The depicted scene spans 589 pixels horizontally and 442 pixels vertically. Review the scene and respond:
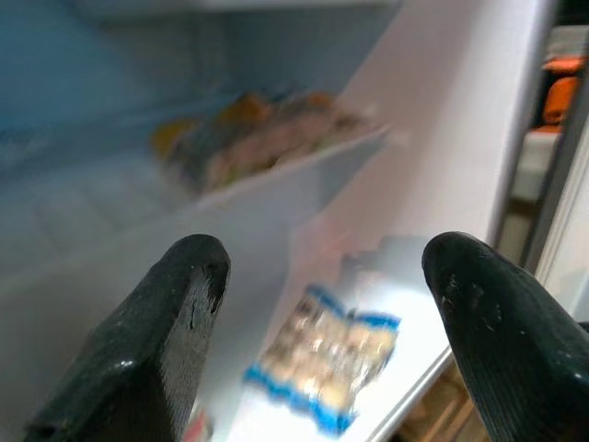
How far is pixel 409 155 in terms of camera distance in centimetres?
35.4

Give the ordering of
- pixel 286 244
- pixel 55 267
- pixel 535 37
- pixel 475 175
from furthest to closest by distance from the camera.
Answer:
pixel 286 244
pixel 475 175
pixel 535 37
pixel 55 267

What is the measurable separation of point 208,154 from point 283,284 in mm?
206

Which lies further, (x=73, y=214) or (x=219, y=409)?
(x=219, y=409)

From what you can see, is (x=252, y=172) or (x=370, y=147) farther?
(x=370, y=147)

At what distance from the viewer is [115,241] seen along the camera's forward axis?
8.41 inches

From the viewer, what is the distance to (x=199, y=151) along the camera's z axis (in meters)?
0.26

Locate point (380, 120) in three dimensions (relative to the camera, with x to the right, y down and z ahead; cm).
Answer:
(8.0, -9.6, 35.8)

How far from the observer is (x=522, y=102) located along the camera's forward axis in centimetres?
27.5

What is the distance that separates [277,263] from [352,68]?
0.731 feet

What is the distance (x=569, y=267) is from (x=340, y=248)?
232 millimetres

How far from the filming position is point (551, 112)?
0.894 ft

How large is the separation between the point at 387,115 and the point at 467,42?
0.09 m

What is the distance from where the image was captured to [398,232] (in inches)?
15.79

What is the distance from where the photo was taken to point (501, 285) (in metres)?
0.07

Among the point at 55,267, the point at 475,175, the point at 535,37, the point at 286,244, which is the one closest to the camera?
the point at 55,267

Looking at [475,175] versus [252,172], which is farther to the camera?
[475,175]

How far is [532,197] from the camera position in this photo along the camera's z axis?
30.7 cm

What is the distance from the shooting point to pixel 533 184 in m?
0.30

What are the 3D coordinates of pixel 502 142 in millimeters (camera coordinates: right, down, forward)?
(163, -62, 294)

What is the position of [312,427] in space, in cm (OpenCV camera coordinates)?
(1.2, 15.7, 28.3)

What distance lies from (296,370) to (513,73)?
0.948 feet

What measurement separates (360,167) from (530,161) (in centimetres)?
15.7
